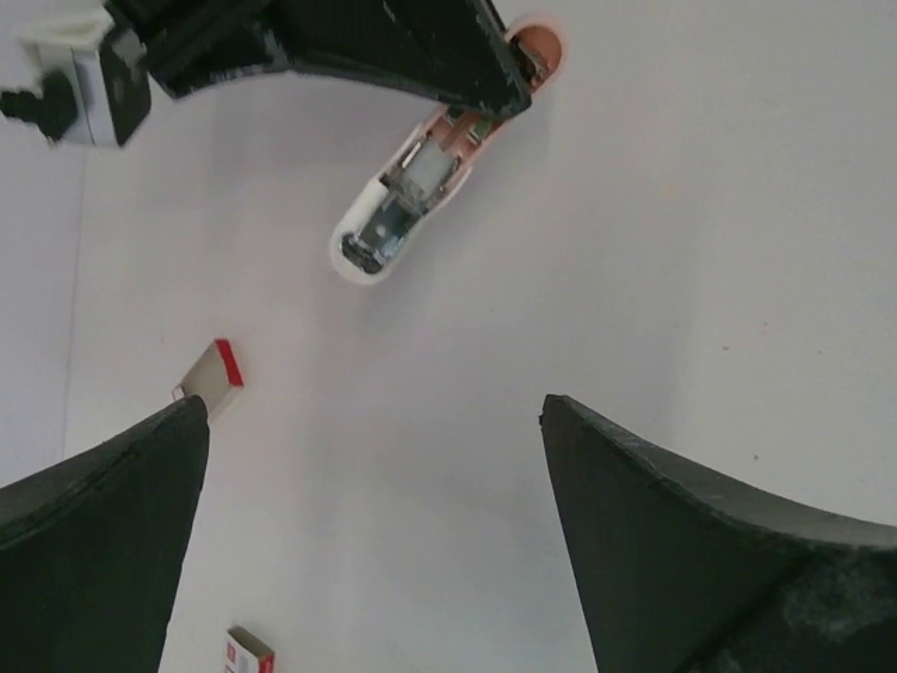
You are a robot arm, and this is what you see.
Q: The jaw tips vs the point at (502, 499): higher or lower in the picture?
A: In the picture, the jaw tips appear higher than the point at (502, 499).
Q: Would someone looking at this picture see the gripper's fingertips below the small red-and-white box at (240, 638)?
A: No.
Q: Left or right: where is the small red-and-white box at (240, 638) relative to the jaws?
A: The small red-and-white box at (240, 638)? left.
